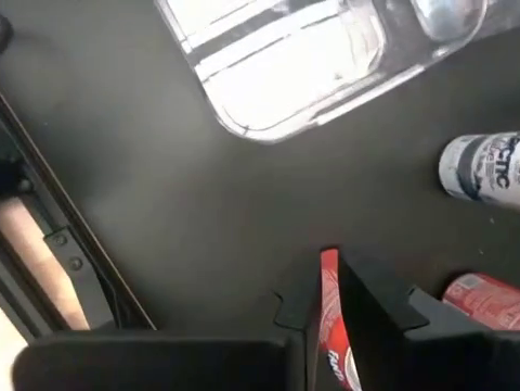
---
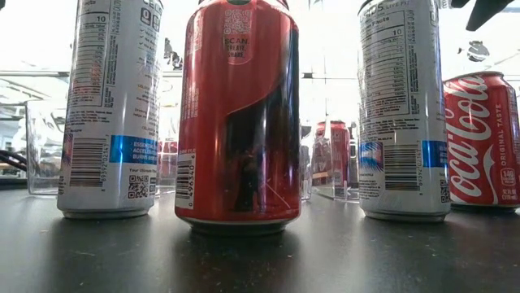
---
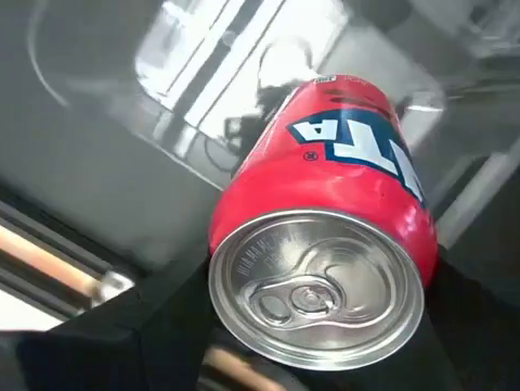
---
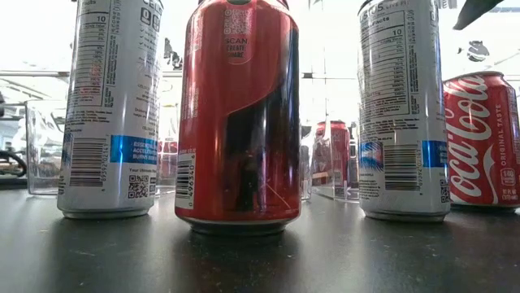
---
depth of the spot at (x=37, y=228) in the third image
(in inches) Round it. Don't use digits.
Thirteen inches

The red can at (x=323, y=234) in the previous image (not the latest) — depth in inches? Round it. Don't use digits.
Three inches

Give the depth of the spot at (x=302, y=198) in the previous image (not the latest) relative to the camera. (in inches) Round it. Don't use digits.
Three inches

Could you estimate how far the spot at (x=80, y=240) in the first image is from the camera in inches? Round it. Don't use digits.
Eleven inches

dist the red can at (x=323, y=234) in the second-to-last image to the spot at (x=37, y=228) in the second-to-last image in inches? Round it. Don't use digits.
Twelve inches

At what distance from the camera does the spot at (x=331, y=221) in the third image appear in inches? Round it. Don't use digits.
Three inches

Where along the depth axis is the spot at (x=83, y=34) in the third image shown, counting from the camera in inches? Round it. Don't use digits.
Twelve inches

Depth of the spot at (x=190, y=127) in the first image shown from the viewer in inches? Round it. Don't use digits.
Twelve inches

